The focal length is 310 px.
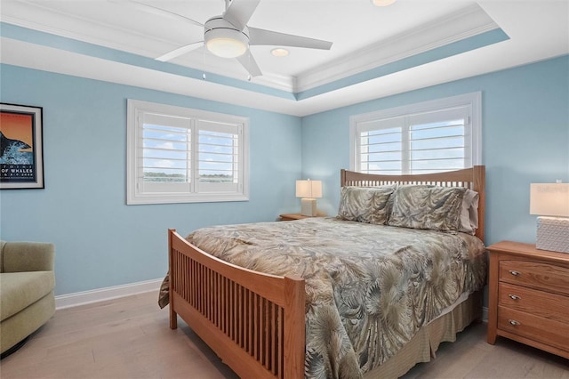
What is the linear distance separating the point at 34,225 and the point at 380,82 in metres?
3.78

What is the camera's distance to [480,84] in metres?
3.04

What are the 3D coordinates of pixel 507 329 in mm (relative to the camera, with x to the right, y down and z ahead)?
(1712, 1077, 2379)

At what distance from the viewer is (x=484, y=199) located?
2916 millimetres

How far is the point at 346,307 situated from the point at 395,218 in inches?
69.8

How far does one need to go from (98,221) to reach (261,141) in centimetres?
237

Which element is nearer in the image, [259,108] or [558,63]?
[558,63]

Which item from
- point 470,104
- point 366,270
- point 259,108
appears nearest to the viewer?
point 366,270

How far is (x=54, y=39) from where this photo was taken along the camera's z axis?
2547 mm

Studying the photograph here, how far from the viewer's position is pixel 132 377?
6.56 ft

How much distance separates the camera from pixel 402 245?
84.2 inches

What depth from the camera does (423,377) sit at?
2008 mm

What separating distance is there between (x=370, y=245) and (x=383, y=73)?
6.44 ft

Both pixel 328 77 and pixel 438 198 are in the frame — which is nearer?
pixel 438 198

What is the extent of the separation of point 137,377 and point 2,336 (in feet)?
3.28

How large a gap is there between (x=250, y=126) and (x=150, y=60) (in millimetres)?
1725

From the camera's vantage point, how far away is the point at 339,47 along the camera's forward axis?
10.6 ft

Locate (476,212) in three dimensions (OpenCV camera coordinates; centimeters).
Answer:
(182, 21, 293)

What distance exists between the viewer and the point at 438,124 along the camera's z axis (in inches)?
134

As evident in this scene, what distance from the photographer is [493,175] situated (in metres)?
2.95

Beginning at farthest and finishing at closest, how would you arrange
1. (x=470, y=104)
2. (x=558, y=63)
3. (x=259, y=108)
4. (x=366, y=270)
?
(x=259, y=108) > (x=470, y=104) > (x=558, y=63) > (x=366, y=270)

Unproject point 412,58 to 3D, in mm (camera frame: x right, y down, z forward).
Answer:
(1206, -1239, 2924)
